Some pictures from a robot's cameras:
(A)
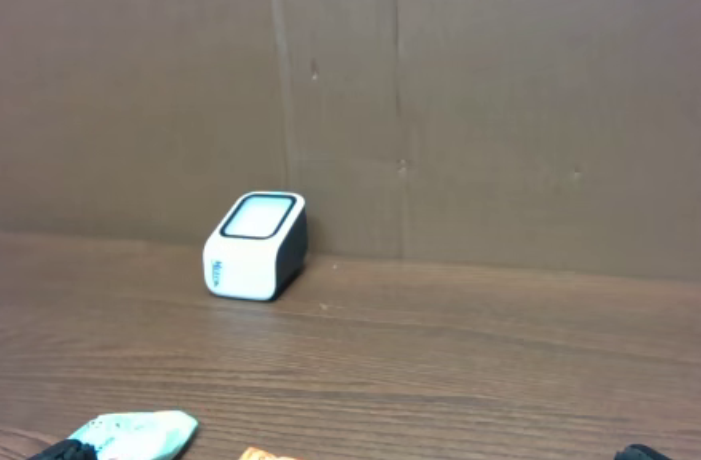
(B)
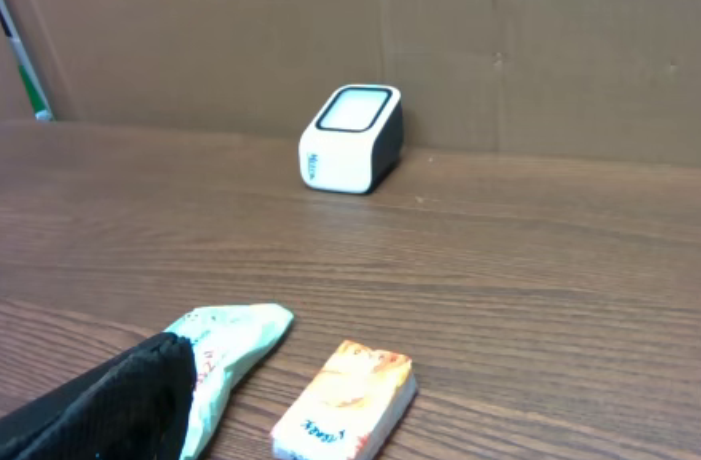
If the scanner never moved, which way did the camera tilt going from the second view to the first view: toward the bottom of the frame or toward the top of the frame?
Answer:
toward the top of the frame
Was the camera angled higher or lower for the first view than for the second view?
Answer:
higher
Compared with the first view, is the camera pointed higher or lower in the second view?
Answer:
lower
